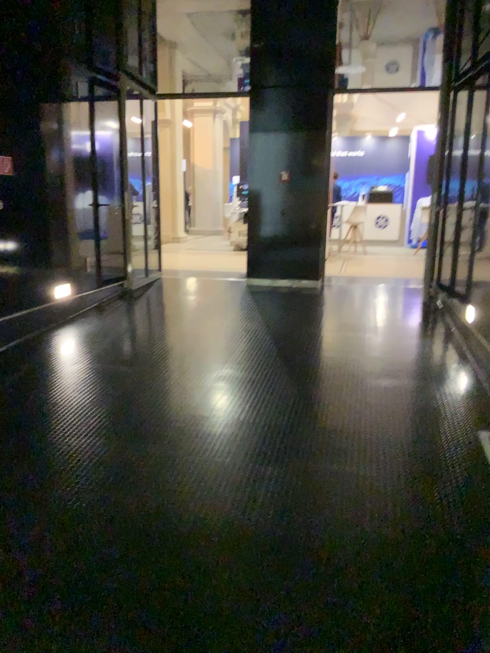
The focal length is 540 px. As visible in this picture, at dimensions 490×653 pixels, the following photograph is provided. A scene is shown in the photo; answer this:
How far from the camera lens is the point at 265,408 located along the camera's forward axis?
12.1ft

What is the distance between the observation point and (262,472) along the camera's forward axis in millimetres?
2873

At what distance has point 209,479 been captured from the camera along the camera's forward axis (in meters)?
2.80

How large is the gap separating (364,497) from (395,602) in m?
0.68

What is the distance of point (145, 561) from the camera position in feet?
7.32

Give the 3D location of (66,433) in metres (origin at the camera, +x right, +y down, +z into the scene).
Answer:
(-1.08, 0.70, 3.31)

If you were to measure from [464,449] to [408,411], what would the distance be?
47 centimetres

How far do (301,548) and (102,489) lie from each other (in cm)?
101

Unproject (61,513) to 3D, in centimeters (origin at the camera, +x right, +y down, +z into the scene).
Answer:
(-85, 89, 252)

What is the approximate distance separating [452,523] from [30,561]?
1.81 m

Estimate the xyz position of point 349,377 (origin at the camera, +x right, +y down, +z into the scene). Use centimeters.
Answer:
(76, 42, 392)

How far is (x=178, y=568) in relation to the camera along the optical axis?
7.11 ft

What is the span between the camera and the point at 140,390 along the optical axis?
3961 mm

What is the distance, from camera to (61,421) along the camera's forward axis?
3465 millimetres

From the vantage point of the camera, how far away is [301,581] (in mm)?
2104

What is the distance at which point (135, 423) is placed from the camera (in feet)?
11.5

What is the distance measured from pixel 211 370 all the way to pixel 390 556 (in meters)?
2.29

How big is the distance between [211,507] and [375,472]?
0.89 m
